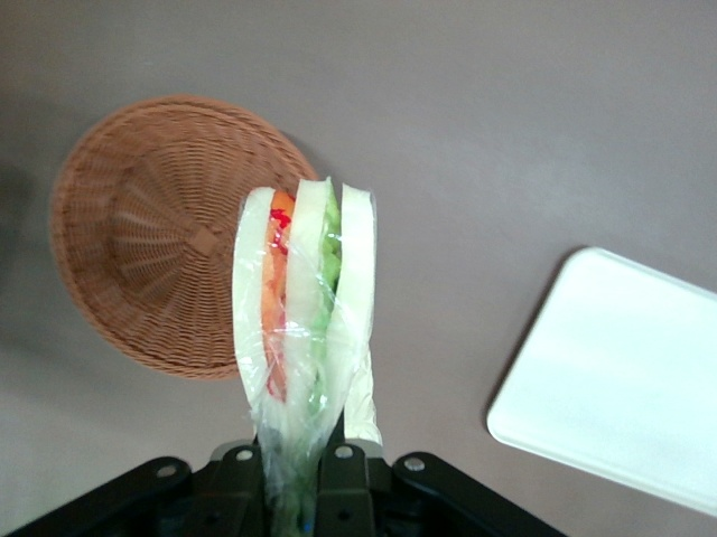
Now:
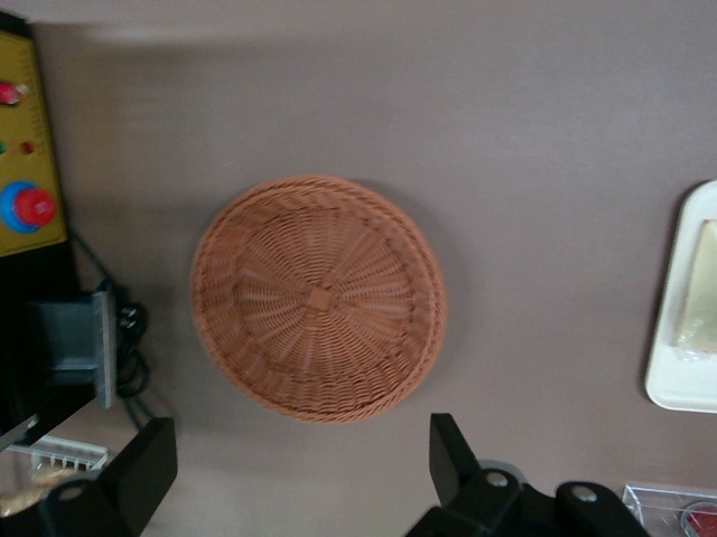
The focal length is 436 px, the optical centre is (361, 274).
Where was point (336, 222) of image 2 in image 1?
[248, 167]
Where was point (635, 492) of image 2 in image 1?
hidden
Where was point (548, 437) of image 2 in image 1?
[388, 444]
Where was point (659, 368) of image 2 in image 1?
[502, 402]
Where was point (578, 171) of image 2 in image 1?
[491, 200]
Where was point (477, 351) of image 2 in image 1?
hidden
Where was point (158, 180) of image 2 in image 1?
[56, 48]
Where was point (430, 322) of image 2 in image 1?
hidden
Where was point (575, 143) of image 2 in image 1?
[496, 173]
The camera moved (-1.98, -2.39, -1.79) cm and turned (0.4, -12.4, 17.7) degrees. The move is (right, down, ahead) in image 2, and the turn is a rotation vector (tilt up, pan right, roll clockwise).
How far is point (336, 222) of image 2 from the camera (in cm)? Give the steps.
Match in image 1: (248, 167)
Lens distortion: small
Corrected for the turn = (248, 167) rotated by (-0.4, 12.4, -17.7) degrees = (318, 198)
Parallax in y = 198 - 222 = -24 px
Pixels from centre = 198 - 274 = -76 px
Depth = (focal length · move down - pixels from centre · move ahead) / parallax = (436 · (-2.39) - (-76) · (-1.79)) / (-24) = (-1042.04 - 136.04) / (-24) = -1178.08 / (-24) = 49.1 cm
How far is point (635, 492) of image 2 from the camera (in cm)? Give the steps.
Match in image 1: hidden, so can't triangulate
Estimated depth ≈ 54.9 cm
